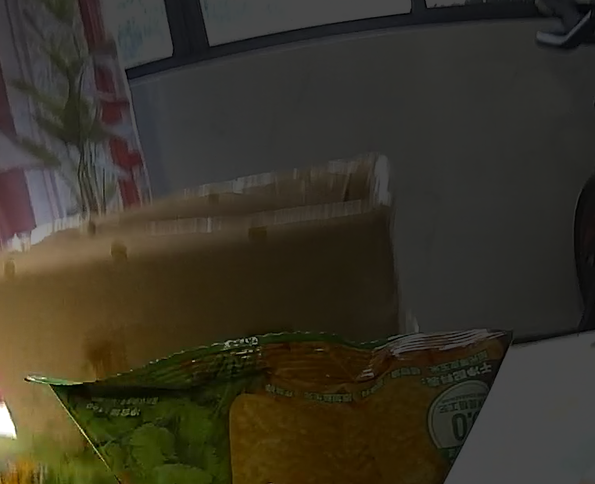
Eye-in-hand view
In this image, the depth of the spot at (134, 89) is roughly 6.0 feet.
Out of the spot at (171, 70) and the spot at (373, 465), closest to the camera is the spot at (373, 465).
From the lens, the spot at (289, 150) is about 5.9 feet away.
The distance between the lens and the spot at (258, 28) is 6.2 feet.
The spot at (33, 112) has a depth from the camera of 4.5 feet.
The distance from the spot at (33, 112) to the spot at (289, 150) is 2.6 feet.
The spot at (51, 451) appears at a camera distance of 1.0 feet.
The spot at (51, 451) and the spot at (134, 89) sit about 5.6 feet from each other.
